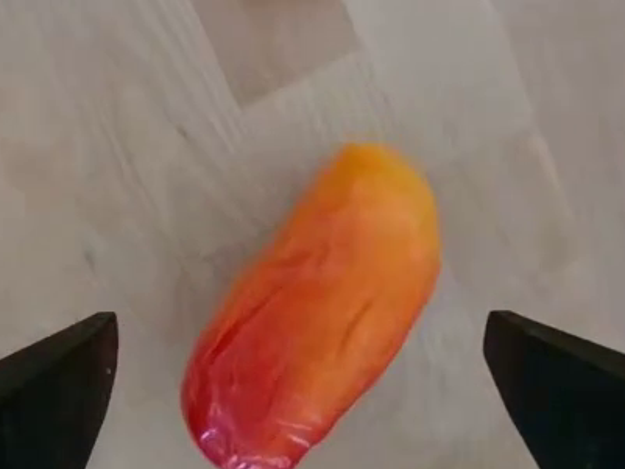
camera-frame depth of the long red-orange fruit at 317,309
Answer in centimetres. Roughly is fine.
15 cm
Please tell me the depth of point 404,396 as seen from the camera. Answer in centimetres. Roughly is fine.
21 cm
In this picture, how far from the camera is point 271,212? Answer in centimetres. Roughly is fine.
19 cm
